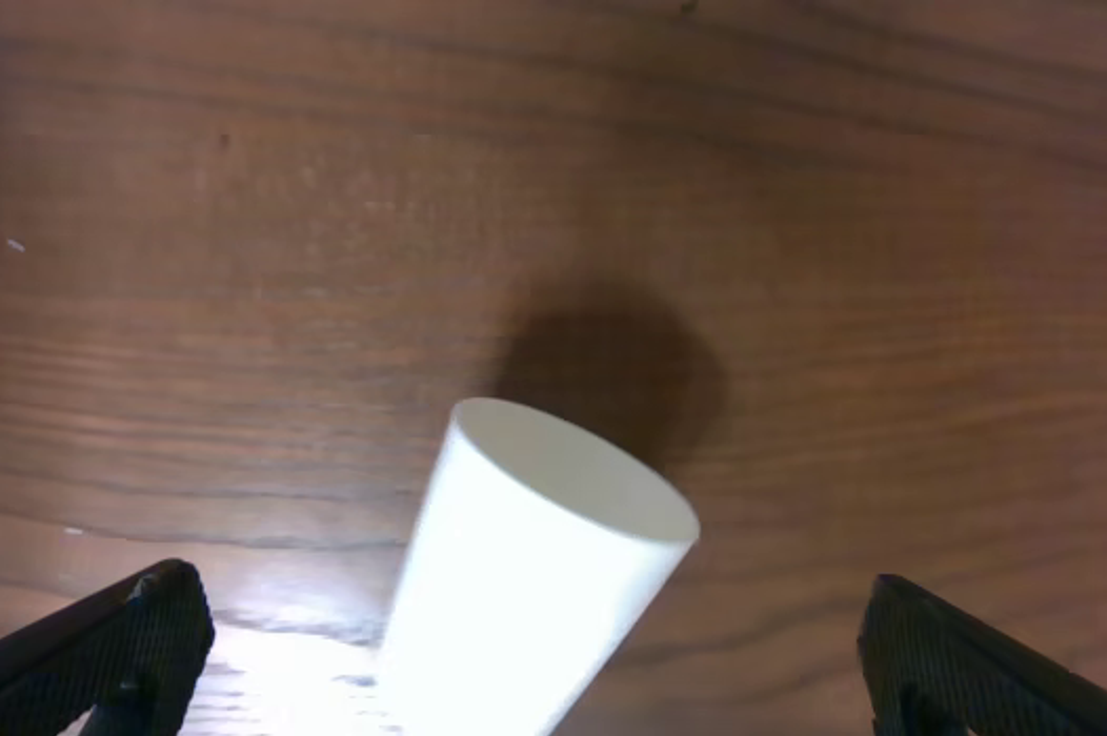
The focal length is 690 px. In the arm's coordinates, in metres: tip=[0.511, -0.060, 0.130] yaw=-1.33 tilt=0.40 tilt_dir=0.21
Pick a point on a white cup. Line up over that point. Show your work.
White cup: pixel (556, 533)
Going straight down, the gripper lands at: (521, 528)
Gap right in the image ≈ 0.008 m
Gap up in the image ≈ -0.001 m
Image right, in the arm's axes = (cos(yaw), sin(yaw)) = (cos(-1.33), sin(-1.33)) = (0.238, -0.971)
Image up, in the arm's axes = (-sin(yaw), cos(yaw)) = (0.971, 0.238)
Move = gap right × image right + gap up × image up = 0.008 × (0.238, -0.971) + (-0.001) × (0.971, 0.238) = (0.001, -0.008) m
New position = tip + move = (0.511, -0.060) + (0.001, -0.008) = (0.512, -0.068) m
Length of the move = √(0.001² + (-0.008)²) = 0.008 m
Lined up before the move (within 0.02 m)? 0.008 < 0.02, so yes
